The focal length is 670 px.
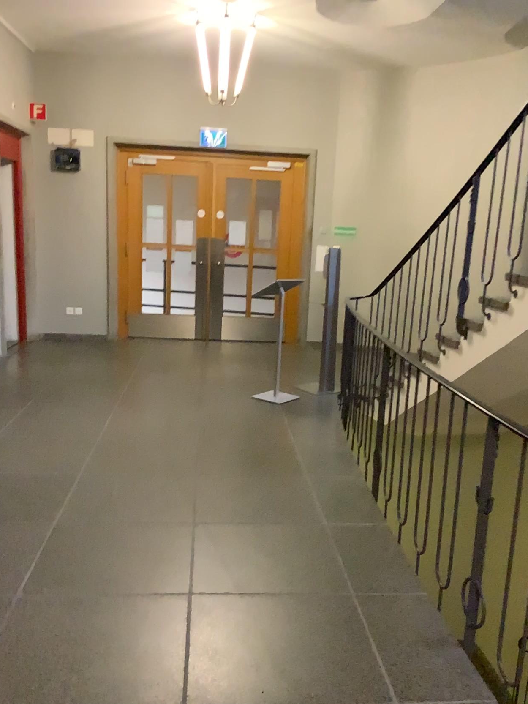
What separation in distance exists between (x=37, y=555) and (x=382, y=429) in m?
1.97

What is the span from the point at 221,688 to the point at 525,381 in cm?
294

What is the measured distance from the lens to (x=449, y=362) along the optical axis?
4.55m

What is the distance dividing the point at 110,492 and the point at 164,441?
870mm

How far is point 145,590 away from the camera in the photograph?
2.73 m

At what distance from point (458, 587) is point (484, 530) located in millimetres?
332

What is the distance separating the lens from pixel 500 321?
3979 mm

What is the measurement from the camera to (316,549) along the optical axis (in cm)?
317

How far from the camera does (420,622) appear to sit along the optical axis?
260 cm

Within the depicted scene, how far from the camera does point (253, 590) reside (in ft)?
9.09

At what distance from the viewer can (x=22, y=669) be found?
2.21 meters

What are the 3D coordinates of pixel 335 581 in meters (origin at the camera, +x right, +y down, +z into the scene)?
(0.31, 0.99, 2.88)

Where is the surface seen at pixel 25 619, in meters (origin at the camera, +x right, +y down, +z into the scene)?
(-0.89, 0.99, 2.49)

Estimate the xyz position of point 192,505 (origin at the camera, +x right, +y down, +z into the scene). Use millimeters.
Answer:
(-379, 819, 3583)

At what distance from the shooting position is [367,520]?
353 centimetres

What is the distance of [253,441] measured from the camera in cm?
463
